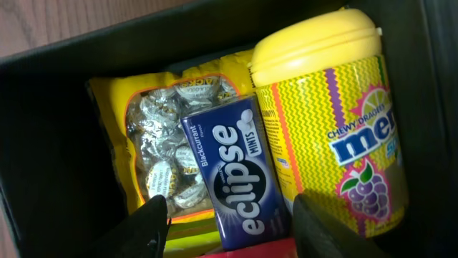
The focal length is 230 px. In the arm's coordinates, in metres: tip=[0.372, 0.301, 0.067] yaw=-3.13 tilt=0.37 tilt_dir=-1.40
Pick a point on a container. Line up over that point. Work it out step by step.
Container: at (320, 78)
Spot straight below the gripper: (229, 194)
Gap right in the picture ≈ 0.035 m
Gap up in the picture ≈ 0.054 m
Picture right, in the arm's axes = (cos(yaw), sin(yaw)) = (cos(-3.13), sin(-3.13)) = (-1.000, -0.012)
Picture up, in the arm's axes = (-sin(yaw), cos(yaw)) = (0.012, -1.000)
Move = gap right × picture right + gap up × picture up = 0.035 × (-1.000, -0.012) + 0.054 × (0.012, -1.000) = (-0.034, -0.054) m
Goal = tip + move = (0.372, 0.301) + (-0.034, -0.054) = (0.338, 0.247) m
Distance to move = √((-0.034)² + (-0.054)²) = 0.064 m
Lined up already (within 0.02 m)? 0.064 ≥ 0.02, so no
